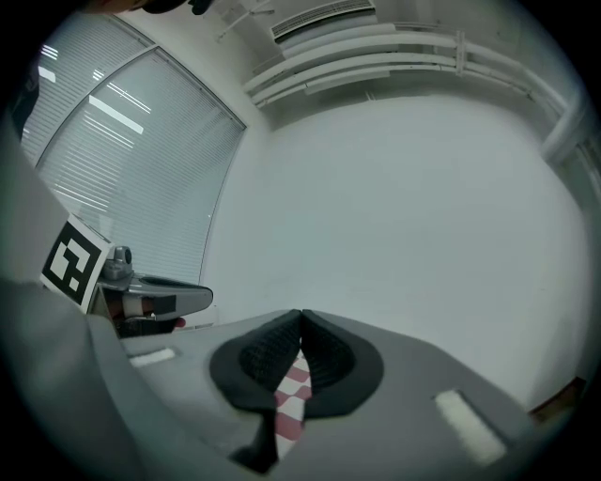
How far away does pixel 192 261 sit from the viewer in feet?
2.392

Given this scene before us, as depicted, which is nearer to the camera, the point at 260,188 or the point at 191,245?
the point at 191,245

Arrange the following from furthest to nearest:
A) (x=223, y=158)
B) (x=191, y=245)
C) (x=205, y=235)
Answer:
1. (x=223, y=158)
2. (x=205, y=235)
3. (x=191, y=245)

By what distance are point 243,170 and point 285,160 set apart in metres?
0.355

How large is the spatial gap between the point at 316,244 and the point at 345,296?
0.304 m

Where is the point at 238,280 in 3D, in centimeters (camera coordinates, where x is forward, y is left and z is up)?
(96.4, 46.3, -28.4)

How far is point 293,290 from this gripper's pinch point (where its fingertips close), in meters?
0.693

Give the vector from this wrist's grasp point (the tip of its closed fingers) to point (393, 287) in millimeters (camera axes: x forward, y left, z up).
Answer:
(446, -416, -154)

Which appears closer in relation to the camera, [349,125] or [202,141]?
[202,141]

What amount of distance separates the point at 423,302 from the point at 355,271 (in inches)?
13.43

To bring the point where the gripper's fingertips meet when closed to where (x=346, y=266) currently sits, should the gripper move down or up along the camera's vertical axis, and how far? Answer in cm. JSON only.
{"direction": "down", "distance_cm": 7.0}

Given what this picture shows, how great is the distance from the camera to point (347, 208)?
0.744 m

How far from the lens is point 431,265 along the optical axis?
49.9cm

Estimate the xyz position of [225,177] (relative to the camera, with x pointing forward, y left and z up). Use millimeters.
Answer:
(931, 564, 478)

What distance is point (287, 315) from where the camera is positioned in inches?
3.93

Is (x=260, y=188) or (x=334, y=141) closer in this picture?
(x=334, y=141)

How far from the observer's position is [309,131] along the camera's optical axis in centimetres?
106.4

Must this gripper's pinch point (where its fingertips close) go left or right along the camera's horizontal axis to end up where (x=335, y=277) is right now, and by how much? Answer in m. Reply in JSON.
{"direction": "right", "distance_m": 0.175}

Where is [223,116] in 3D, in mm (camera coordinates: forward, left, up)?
(851, 634, 1014)

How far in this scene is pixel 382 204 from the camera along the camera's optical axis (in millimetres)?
664

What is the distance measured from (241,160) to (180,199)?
61.3 cm

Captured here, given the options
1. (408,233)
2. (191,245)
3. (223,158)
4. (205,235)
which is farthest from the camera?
(223,158)

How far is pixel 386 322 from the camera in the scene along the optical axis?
526 millimetres

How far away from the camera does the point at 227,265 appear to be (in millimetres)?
930

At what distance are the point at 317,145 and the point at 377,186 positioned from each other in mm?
596

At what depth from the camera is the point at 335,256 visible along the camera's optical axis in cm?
70.9

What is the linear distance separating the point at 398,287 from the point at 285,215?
0.751m
